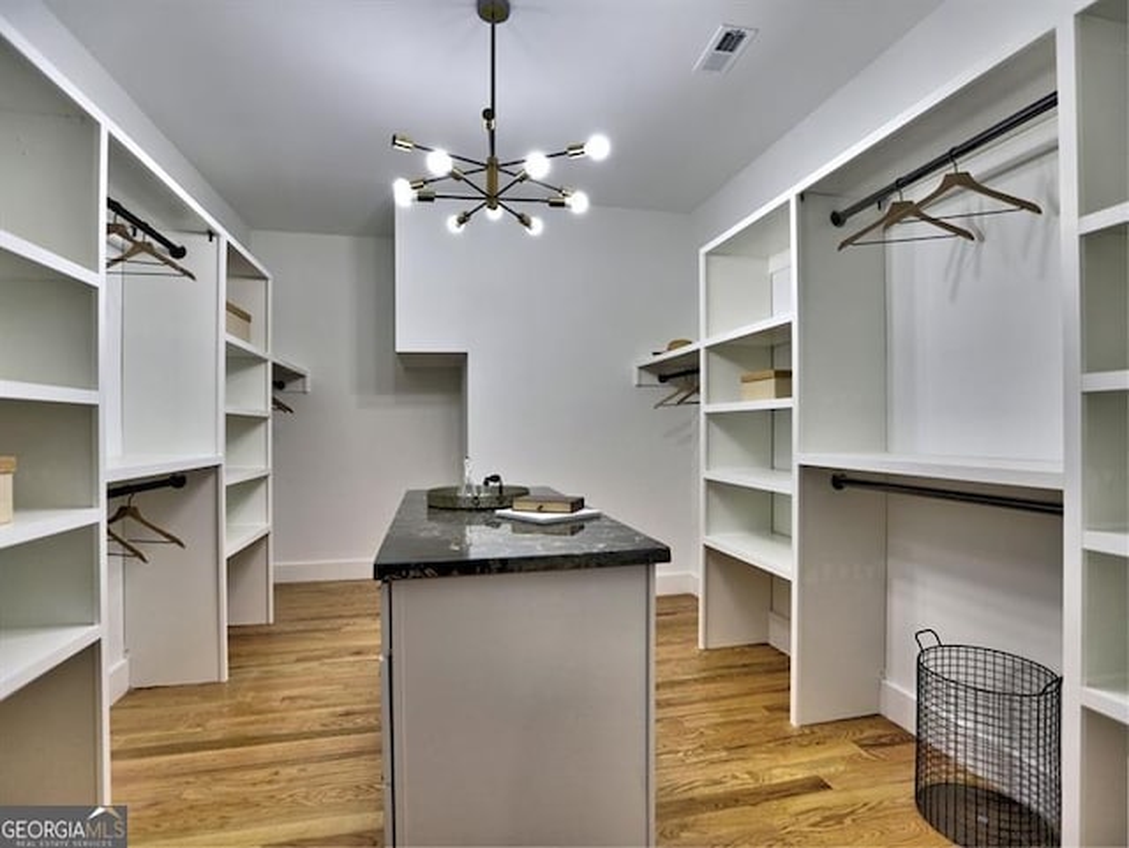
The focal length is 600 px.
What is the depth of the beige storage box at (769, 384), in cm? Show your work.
Endpoints: (740, 385), (792, 383)
Physical size ≈ 22.9 cm
Apparent size = √((792 − 740)² + (385 − 383)²) = 52 px
Depth = focal length × physical size / apparent size = 600 × 22.9 / 52 = 264.2 cm
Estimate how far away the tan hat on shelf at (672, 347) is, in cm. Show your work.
Endpoints: (651, 353), (691, 339)
Physical size ≈ 27.1 cm
Apparent size = √((691 − 651)² + (353 − 339)²) = 42 px
Depth = focal length × physical size / apparent size = 600 × 27.1 / 42 = 387.1 cm
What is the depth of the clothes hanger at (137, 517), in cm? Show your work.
Endpoints: (107, 522), (184, 543)
Physical size ≈ 33.8 cm
Apparent size = √((184 − 107)² + (543 − 522)²) = 80 px
Depth = focal length × physical size / apparent size = 600 × 33.8 / 80 = 253.5 cm
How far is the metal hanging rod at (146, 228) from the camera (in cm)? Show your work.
Endpoints: (106, 203), (185, 256)
Physical size ≈ 37.2 cm
Apparent size = √((185 − 106)² + (256 − 203)²) = 95 px
Depth = focal length × physical size / apparent size = 600 × 37.2 / 95 = 234.9 cm
